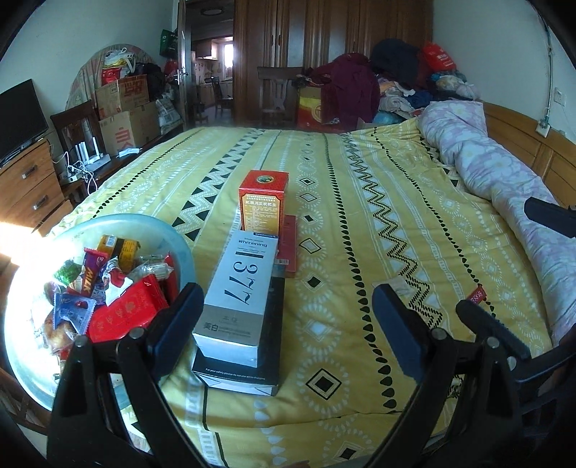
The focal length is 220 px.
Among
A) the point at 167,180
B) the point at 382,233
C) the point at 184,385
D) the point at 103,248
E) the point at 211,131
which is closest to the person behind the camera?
the point at 184,385

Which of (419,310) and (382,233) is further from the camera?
(382,233)

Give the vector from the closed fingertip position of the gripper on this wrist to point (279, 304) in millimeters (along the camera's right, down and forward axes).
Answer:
(-5, 65, 149)

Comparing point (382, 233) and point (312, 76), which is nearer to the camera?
point (382, 233)

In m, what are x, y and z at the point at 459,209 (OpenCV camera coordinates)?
(0.605, -0.067, 0.582)

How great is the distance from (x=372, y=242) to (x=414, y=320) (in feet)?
1.498

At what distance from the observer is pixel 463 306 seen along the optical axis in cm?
8.0

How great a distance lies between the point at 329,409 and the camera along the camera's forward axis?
0.704 feet

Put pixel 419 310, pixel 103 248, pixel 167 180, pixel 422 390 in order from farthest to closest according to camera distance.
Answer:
pixel 167 180
pixel 419 310
pixel 103 248
pixel 422 390

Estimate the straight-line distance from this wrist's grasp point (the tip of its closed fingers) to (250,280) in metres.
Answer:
0.106

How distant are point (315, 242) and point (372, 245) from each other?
5.52 inches

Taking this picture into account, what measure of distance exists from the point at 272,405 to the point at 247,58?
2.308 meters

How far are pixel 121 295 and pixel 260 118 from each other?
2042mm

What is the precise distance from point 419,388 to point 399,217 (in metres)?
0.620

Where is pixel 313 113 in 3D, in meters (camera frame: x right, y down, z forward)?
(0.228, -0.906, 1.560)

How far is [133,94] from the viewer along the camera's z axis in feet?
3.818

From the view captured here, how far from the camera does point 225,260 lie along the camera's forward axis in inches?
9.82

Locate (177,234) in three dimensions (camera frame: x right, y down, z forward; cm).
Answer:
(-15.3, 0.8, 29.3)

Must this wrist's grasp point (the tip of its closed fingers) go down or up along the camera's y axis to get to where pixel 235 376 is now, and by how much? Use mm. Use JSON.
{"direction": "down", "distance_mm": 120}

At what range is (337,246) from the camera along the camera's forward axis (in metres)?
0.483

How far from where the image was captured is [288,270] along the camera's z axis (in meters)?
0.402

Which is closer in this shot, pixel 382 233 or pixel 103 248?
pixel 103 248

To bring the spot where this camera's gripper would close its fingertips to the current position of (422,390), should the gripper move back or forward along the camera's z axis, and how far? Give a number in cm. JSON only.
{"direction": "back", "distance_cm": 8.9}

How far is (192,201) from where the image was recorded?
0.570m

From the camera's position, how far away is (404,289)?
382mm

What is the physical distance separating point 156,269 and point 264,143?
2.889 feet

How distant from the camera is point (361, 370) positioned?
26.1 cm
